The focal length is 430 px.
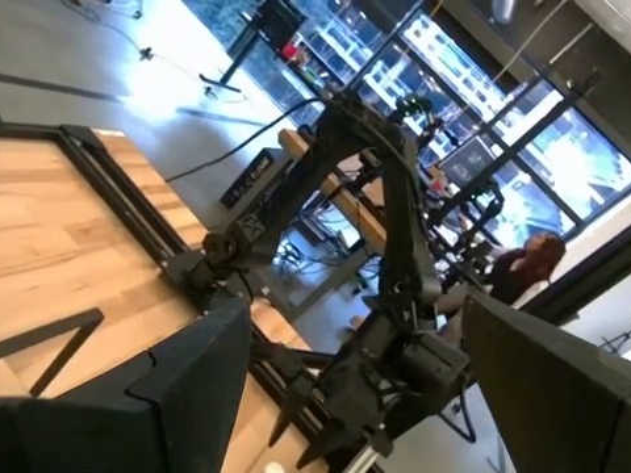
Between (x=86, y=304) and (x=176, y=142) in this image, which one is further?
(x=176, y=142)

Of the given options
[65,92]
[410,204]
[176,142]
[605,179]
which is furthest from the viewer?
[605,179]

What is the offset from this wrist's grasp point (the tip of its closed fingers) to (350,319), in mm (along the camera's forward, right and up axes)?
(2809, 228, -552)

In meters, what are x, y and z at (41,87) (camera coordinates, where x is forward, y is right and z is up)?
(2.279, -1.471, 0.801)

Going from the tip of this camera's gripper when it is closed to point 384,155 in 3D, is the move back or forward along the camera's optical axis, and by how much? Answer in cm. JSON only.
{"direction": "forward", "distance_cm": 43.6}

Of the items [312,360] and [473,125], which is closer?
[312,360]

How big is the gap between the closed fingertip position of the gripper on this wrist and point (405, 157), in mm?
454

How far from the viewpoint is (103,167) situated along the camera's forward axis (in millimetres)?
792

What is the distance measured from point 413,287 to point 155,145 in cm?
258.1

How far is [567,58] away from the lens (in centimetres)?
423.1

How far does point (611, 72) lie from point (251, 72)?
3655 mm

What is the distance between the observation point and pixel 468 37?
14.425ft

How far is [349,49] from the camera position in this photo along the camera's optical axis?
14.745ft

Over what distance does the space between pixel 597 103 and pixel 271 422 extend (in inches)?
191.87

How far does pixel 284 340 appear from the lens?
0.82 meters

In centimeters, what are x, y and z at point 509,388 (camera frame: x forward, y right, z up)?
(8.4, 3.9, -3.0)

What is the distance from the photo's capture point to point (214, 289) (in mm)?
710

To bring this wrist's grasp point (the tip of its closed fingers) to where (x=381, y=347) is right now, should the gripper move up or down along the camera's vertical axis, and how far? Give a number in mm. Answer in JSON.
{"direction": "down", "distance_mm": 112}

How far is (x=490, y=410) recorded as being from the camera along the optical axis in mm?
93

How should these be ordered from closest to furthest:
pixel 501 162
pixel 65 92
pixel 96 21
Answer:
pixel 501 162
pixel 65 92
pixel 96 21

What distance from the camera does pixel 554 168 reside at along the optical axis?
4371mm

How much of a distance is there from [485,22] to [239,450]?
487.1 centimetres

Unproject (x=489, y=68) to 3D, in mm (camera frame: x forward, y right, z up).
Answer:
(4387, 1800, 1732)

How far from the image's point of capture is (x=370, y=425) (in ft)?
1.54

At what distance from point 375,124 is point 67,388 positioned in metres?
0.48

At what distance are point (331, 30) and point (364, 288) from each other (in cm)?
282.0

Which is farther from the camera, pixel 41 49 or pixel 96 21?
pixel 96 21
